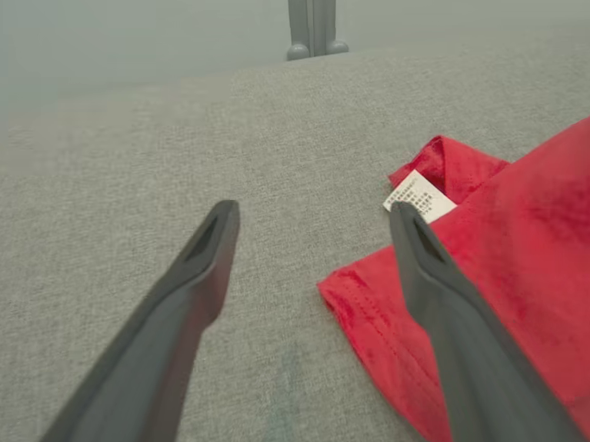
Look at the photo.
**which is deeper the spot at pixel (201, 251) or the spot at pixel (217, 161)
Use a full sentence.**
When the spot at pixel (201, 251) and the spot at pixel (217, 161) are compared by camera distance, the farther is the spot at pixel (217, 161).

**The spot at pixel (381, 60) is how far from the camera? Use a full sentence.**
Looking through the camera, the spot at pixel (381, 60) is about 33.0 cm away.

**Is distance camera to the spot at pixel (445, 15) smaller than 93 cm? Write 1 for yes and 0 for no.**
1

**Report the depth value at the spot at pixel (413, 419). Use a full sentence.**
The spot at pixel (413, 419) lies at roughly 14.1 cm from the camera.

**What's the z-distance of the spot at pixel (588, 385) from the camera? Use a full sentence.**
The distance between the lens and the spot at pixel (588, 385) is 11.6 cm.

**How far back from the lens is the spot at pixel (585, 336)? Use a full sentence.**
The distance between the camera and the spot at pixel (585, 336) comes out to 12.0 cm.

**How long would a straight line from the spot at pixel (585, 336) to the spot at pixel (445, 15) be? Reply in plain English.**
Straight-line distance, the spot at pixel (585, 336) to the spot at pixel (445, 15): 68.2 cm.

